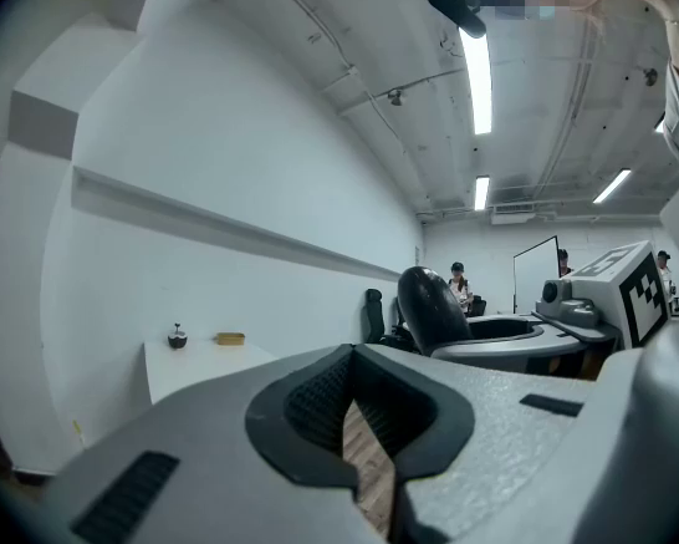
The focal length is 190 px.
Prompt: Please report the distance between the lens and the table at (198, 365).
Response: 69.2 cm

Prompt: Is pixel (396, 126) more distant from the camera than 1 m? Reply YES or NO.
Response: YES

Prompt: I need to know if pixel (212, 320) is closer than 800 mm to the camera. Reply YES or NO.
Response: NO

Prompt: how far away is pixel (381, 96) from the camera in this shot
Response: 135.4 cm

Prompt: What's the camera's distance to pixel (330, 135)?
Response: 162.9 cm

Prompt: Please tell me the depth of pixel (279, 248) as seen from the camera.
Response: 143.6 cm

